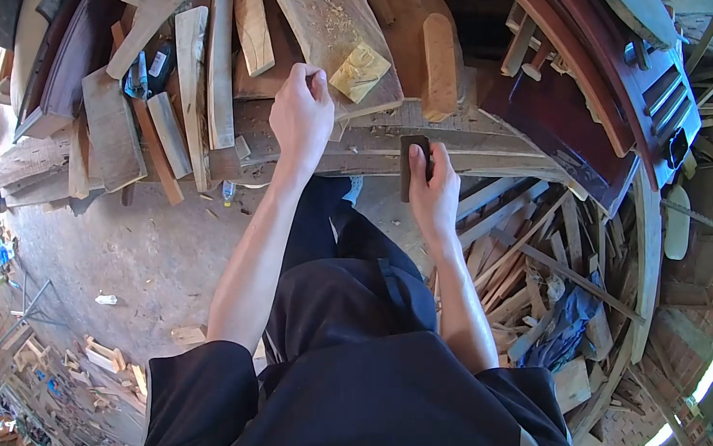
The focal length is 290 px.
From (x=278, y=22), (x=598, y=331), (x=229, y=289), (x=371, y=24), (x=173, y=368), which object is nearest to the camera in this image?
(x=173, y=368)

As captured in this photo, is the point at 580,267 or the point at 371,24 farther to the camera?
the point at 580,267

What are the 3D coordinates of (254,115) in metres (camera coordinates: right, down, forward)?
(-0.197, -0.208, 0.517)

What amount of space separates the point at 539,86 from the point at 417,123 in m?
0.286

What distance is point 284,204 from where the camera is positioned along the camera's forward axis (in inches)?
13.72

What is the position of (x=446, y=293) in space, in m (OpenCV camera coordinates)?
(0.136, 0.104, 0.417)

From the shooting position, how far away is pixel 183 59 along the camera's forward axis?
0.409m

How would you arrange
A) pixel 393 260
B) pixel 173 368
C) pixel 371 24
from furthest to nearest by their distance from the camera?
pixel 393 260 → pixel 371 24 → pixel 173 368

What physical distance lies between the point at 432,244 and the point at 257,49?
42.1 cm

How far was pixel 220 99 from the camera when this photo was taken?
1.471 feet

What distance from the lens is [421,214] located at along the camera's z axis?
15.35 inches

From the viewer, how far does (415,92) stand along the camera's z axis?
47.5 centimetres

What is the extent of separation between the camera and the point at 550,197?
1.550 m

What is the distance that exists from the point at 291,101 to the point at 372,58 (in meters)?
0.153

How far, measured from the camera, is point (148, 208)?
1.356 metres

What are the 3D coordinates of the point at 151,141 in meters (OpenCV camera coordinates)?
(-0.417, -0.167, 0.475)

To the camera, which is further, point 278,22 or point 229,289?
point 278,22

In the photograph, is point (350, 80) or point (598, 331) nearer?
point (350, 80)

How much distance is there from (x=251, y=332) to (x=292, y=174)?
0.702 feet

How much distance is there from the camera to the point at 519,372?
1.120 ft

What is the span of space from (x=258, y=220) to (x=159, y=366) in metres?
0.228

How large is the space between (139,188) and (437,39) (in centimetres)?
162.8

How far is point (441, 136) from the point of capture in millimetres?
663
